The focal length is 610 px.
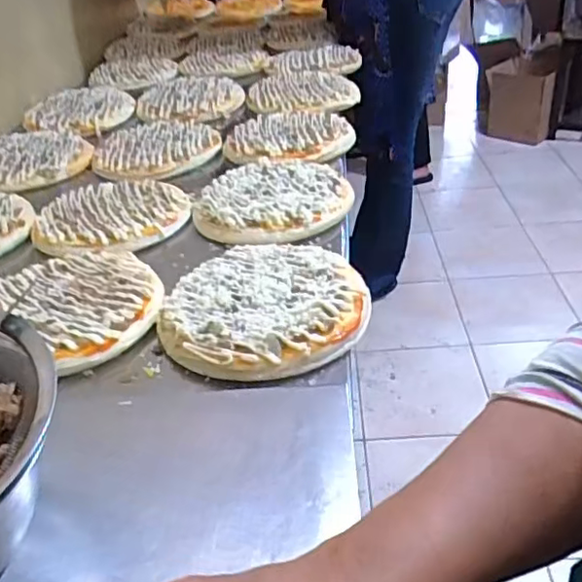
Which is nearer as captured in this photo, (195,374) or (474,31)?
(195,374)

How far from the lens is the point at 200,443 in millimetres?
434

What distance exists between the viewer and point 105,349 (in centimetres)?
56.2

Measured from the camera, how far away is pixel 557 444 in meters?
0.272

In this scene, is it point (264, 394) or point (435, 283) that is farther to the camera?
point (435, 283)

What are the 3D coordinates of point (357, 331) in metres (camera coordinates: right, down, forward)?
(0.060, 0.037, 0.558)

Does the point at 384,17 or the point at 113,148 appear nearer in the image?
the point at 113,148

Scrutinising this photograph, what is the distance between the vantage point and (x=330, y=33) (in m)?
1.441

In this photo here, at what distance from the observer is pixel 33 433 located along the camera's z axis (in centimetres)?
33.4

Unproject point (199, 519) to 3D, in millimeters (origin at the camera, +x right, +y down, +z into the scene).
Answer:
(-58, 143, 384)

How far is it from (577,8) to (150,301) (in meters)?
2.138

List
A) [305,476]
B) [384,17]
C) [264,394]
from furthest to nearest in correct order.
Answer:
[384,17]
[264,394]
[305,476]

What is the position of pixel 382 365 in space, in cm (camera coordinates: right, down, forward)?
(22.8, 18.5, 152.4)

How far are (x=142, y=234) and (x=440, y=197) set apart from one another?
1.709 m

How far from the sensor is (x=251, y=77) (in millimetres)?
1258

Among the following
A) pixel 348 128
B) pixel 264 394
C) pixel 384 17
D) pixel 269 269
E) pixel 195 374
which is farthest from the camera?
pixel 384 17

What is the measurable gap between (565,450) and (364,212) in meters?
1.349

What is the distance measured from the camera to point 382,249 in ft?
5.573

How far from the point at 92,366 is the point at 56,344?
39 millimetres

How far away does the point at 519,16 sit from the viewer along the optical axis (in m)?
2.564

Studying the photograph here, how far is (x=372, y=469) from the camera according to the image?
1.297 metres

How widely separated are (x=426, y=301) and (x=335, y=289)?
1.202 m

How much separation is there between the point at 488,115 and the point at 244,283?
2.167 meters
